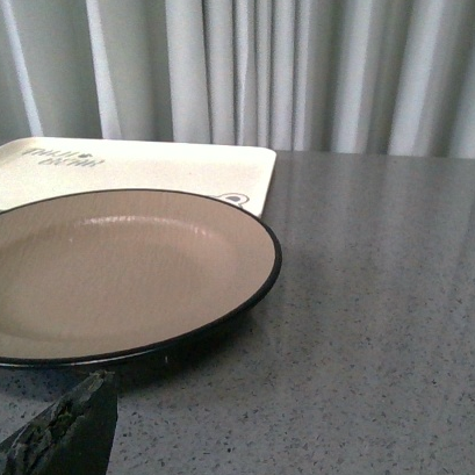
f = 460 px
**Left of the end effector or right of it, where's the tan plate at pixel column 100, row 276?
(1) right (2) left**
(2)

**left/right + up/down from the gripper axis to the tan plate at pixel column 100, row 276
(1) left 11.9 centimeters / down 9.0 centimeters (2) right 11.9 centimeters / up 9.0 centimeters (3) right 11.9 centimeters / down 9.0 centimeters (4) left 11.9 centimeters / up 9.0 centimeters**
(1)

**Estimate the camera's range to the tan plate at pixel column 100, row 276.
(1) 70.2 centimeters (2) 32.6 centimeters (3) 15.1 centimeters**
(2)

